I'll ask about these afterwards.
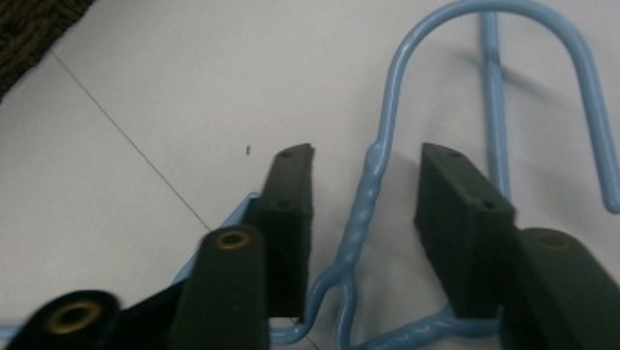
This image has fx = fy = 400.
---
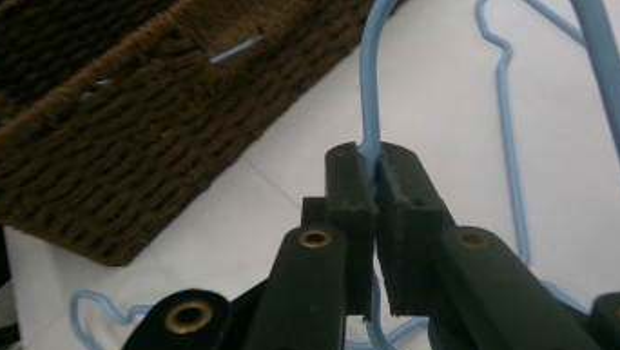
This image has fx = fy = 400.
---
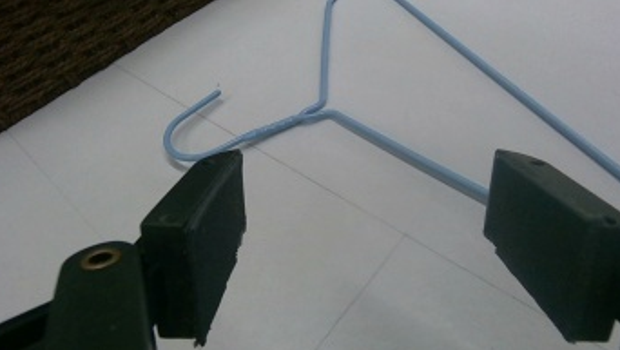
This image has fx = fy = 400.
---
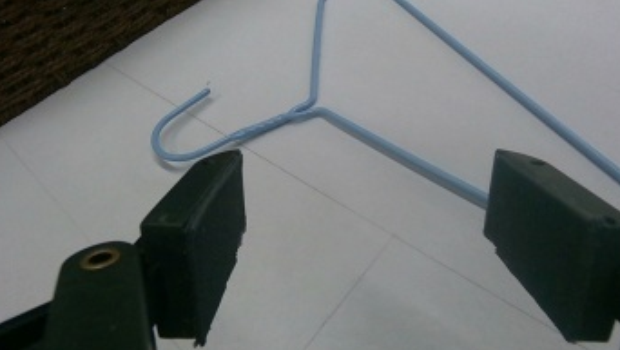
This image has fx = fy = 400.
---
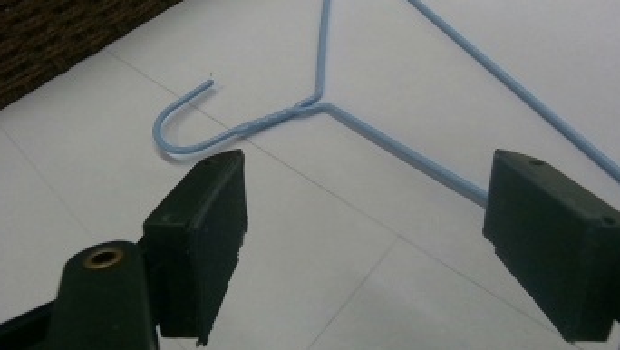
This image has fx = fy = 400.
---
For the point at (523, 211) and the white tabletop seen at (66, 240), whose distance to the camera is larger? The white tabletop seen at (66, 240)
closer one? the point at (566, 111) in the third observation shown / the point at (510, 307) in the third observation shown The point at (510, 307) in the third observation shown
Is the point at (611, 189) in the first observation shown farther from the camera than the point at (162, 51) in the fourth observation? No
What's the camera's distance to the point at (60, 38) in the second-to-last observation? 12 in
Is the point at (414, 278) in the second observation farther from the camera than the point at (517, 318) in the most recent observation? No
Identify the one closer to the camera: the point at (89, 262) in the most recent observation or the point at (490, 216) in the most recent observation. The point at (89, 262) in the most recent observation
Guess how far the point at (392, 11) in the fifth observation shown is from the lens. 11 in
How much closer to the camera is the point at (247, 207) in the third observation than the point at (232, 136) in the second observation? 3 in
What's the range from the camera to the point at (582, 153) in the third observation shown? 7 in
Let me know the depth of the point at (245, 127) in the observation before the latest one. 10 in
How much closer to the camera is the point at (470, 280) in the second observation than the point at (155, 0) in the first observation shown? 4 in
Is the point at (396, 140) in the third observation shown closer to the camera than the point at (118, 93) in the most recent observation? Yes
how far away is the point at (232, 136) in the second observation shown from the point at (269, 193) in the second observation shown 2 in
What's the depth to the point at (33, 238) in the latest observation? 8 in
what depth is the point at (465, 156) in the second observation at 9 in
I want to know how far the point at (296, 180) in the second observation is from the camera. 10 in
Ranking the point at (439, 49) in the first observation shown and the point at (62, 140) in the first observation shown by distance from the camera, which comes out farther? The point at (62, 140) in the first observation shown
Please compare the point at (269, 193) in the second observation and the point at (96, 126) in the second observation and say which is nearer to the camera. The point at (96, 126) in the second observation
